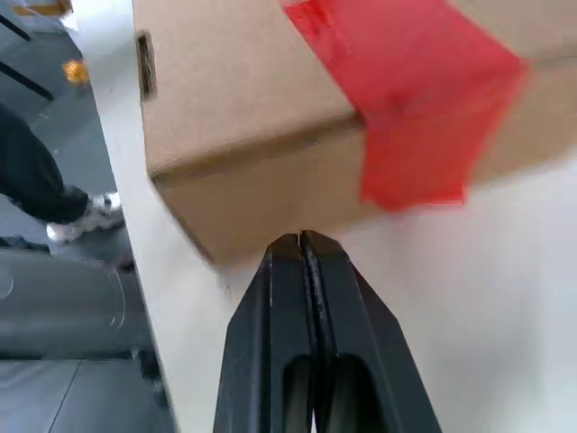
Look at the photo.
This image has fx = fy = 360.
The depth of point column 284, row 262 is 7.8 cm.
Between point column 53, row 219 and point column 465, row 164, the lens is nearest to point column 465, row 164.
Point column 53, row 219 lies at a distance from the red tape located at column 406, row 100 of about 100.5 cm.
